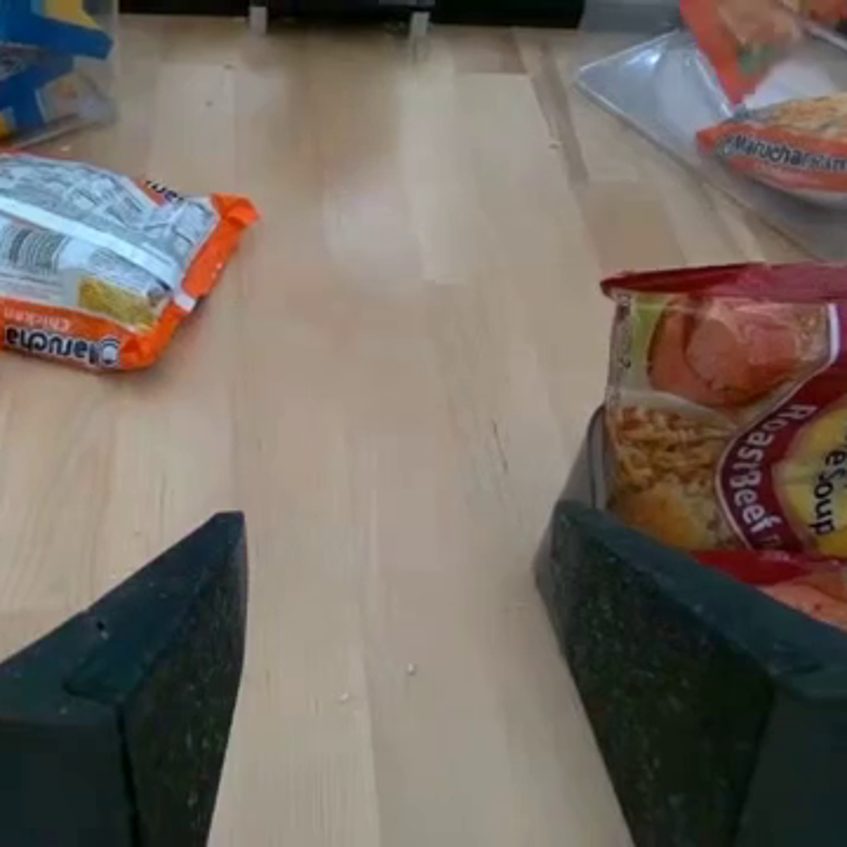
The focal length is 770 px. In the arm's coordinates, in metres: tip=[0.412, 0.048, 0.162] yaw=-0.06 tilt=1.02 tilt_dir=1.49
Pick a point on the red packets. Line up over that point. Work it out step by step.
Red packets: pixel (819, 448)
Spot straight below the gripper: (331, 804)
Error right in the picture ~ 0.139 m
Error up in the picture ~ 0.078 m
Picture right, in the arm's axes = (cos(yaw), sin(yaw)) = (cos(-0.06), sin(-0.06)) = (0.998, -0.060)
Picture up, in the arm's axes = (-sin(yaw), cos(yaw)) = (0.060, 0.998)
Move = error right * picture right + error up * picture up = 0.139 * (0.998, -0.060) + 0.078 * (0.060, 0.998) = (0.143, 0.070) m
Target = tip + move = (0.412, 0.048) + (0.143, 0.070) = (0.555, 0.118) m
Length of the move = sqrt(0.143**2 + 0.070**2) = 0.159 m
Already lined up (within 0.02 m)? 0.159 >= 0.02, so no
